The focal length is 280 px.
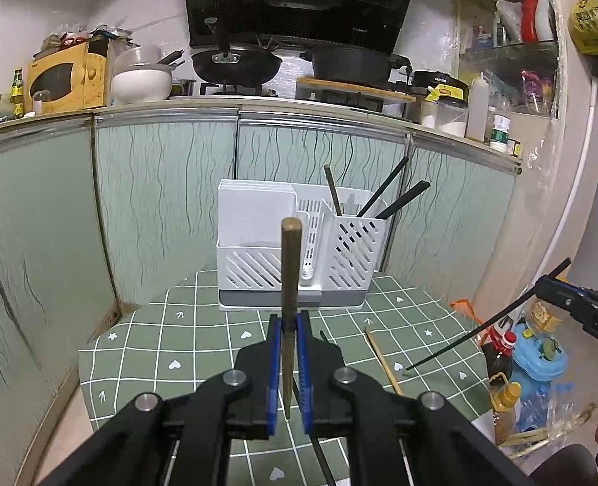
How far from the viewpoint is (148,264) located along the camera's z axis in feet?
2.683

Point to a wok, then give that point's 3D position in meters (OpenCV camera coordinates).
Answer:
(235, 65), at (-0.191, -0.566, 0.746)

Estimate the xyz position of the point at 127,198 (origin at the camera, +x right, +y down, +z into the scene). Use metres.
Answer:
(-0.509, -0.137, 0.718)

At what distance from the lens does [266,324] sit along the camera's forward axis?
15.66 inches

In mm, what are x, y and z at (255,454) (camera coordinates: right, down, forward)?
(-41, 209, 218)

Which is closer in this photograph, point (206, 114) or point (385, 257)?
point (206, 114)

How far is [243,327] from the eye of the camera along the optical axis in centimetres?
38.4

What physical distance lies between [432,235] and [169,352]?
2.498ft

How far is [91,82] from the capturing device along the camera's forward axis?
0.692 meters

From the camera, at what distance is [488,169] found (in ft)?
2.317

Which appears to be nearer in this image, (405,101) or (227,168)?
(227,168)

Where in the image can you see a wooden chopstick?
(289, 272)

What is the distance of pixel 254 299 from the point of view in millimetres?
416

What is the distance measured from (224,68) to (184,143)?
12.49 inches

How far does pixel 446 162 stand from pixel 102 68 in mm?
1194

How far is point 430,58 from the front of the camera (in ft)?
3.416

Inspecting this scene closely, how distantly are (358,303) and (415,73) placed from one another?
1.040m

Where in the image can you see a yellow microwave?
(65, 76)

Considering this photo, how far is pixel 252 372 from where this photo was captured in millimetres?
82

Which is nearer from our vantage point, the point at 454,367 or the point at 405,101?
the point at 454,367
